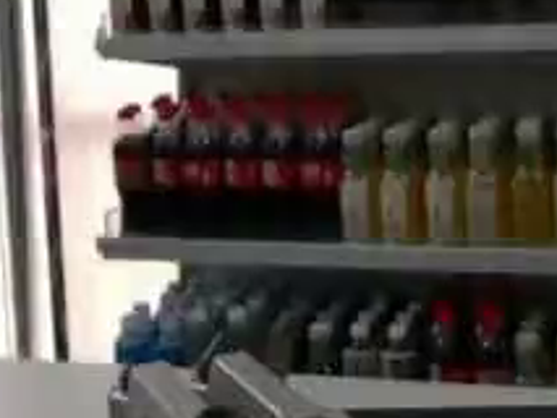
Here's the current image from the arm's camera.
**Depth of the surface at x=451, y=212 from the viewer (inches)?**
I'd estimate 55 in.

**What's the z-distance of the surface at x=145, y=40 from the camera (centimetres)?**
Approximately 159 cm.

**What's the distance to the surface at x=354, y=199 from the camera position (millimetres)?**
It's 1459 mm away.

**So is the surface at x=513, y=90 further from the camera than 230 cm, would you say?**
No.

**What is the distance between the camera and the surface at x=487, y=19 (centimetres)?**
About 140 cm from the camera.

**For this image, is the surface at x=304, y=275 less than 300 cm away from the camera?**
Yes.

